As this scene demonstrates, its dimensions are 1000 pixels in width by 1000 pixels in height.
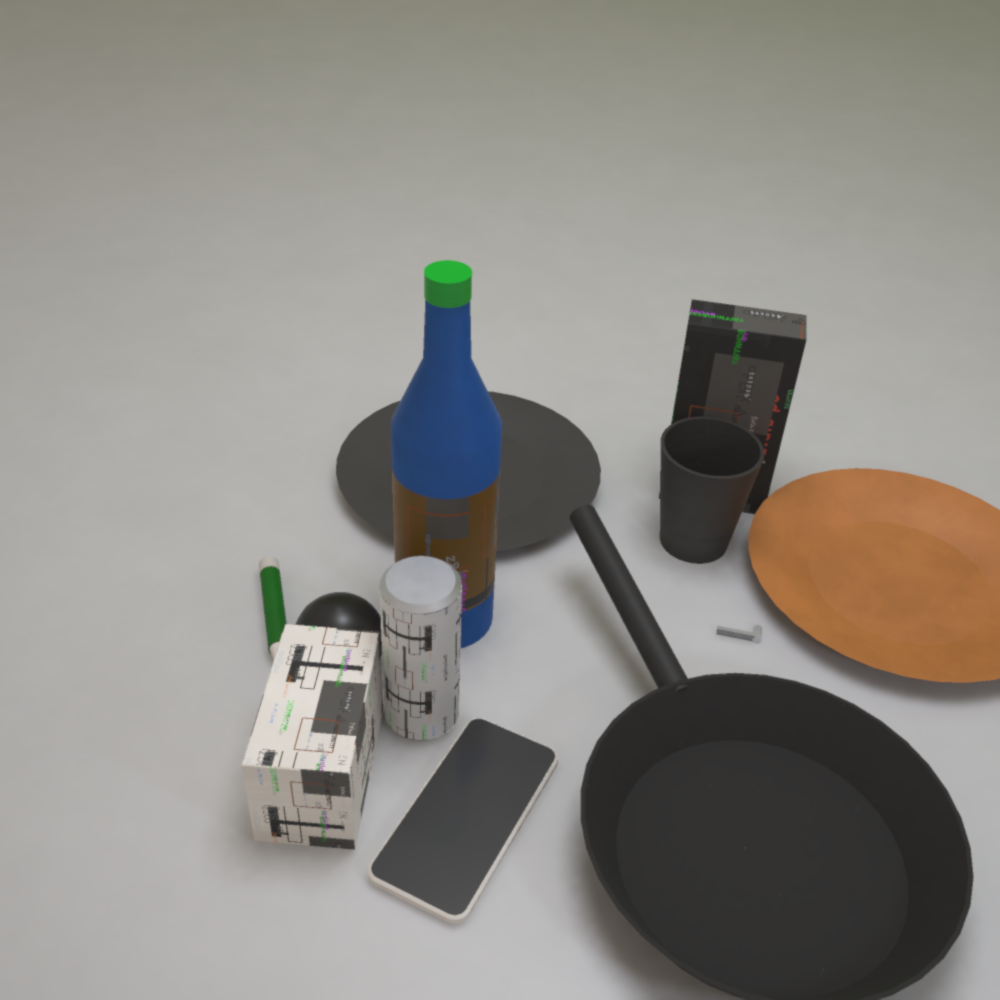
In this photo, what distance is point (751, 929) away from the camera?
680mm

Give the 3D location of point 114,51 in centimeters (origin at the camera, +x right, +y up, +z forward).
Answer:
(-64.3, 74.8, 186.4)

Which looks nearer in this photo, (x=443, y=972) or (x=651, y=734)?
(x=443, y=972)

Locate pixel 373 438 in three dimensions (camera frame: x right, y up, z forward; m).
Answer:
(-0.118, 0.057, 1.038)

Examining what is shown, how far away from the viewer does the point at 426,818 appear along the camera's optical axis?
727 mm

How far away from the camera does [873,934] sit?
2.234 ft

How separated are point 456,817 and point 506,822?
0.108ft

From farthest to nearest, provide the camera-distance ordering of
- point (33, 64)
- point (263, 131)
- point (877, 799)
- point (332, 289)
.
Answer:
1. point (33, 64)
2. point (263, 131)
3. point (332, 289)
4. point (877, 799)

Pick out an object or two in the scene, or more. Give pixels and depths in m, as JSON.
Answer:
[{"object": "cup", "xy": [702, 498], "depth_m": 0.884}, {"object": "box", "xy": [742, 375], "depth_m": 0.908}]

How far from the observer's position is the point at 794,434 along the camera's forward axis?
109.0 cm

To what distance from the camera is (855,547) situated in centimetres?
95.7

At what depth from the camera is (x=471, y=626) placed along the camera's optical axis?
0.845 m

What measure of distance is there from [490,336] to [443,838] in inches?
24.85

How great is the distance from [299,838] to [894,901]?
37.7cm

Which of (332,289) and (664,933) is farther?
(332,289)

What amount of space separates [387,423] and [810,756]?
49.4 centimetres

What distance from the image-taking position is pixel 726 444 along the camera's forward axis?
934 mm

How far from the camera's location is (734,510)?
0.901 metres
